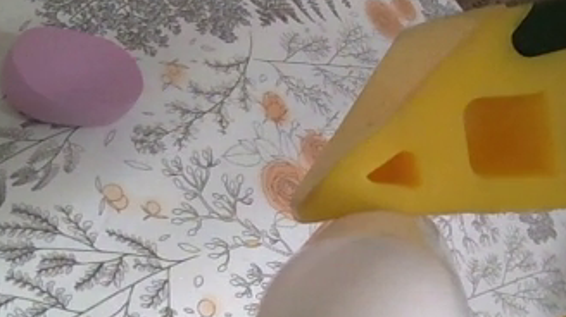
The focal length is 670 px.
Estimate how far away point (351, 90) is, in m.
0.475
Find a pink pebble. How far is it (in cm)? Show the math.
Position in the image: (68, 78)
Edges: (6, 63), (139, 96)
Span in pixels = sqrt((139 - 6)^2 + (96 - 63)^2) = 137 px
True span: about 5.7 cm
Depth = focal length * true span / span in pixels = 670 * 5.7 / 137 = 27.9 cm
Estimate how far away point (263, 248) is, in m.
0.358
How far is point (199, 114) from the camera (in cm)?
37.0
